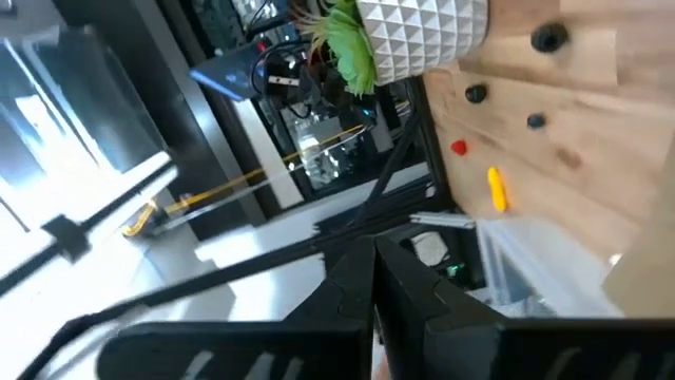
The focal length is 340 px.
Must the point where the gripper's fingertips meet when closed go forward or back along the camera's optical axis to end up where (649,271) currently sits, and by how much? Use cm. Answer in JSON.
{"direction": "forward", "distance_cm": 12.6}

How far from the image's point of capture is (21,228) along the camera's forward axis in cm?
172.0

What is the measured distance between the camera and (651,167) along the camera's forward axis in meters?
0.221

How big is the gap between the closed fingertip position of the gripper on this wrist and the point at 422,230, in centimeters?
83.2

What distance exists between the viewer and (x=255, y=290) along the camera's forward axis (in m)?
3.502

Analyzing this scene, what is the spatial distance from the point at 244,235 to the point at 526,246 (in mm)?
3600

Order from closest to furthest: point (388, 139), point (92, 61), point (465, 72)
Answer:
point (465, 72) < point (388, 139) < point (92, 61)

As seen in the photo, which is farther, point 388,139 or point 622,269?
point 388,139

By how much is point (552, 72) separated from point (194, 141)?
3465 millimetres

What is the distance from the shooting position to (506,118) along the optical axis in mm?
397

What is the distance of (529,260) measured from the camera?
31.6 cm

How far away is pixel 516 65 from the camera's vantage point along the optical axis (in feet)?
1.104

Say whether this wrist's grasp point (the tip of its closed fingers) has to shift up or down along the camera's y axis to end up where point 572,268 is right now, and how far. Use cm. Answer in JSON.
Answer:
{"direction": "down", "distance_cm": 5.3}

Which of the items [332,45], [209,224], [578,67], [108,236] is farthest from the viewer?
[209,224]

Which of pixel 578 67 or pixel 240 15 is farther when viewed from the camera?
pixel 240 15

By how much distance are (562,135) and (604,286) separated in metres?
0.134

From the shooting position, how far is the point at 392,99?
114.8cm

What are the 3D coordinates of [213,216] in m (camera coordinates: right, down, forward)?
(-1.385, 0.282, 3.613)

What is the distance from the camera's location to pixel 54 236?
1.400 metres

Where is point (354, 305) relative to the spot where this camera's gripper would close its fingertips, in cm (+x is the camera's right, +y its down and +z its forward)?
(-0.9, 0.3, -4.6)

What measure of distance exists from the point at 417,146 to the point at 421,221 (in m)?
0.177

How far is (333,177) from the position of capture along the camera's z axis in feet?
11.738

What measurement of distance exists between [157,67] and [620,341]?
3660 mm

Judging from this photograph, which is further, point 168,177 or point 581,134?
point 168,177

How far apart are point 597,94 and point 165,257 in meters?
3.507

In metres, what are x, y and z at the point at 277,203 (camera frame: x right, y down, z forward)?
(-0.705, 0.138, 3.632)

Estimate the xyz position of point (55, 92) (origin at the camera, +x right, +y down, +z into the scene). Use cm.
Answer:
(-189.7, -64.1, 222.1)
